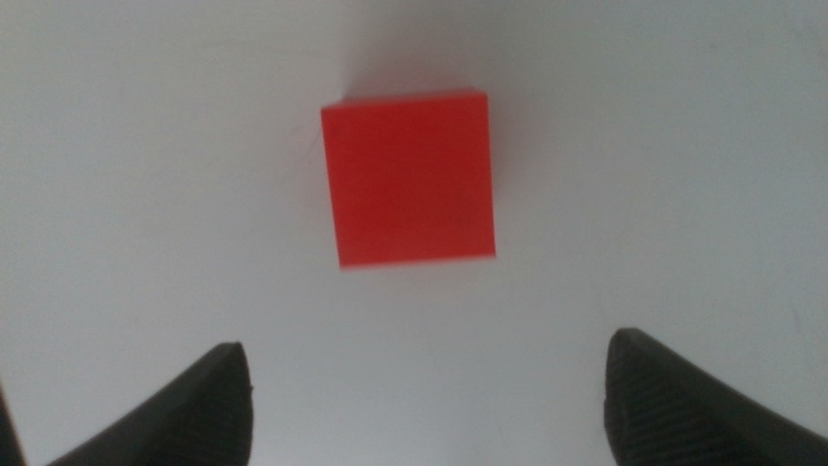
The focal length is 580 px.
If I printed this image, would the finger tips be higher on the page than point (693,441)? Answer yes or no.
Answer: yes
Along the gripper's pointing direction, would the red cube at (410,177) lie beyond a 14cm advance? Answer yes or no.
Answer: no
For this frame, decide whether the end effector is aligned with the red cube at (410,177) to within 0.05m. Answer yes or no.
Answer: yes
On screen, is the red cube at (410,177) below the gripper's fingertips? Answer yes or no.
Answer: no
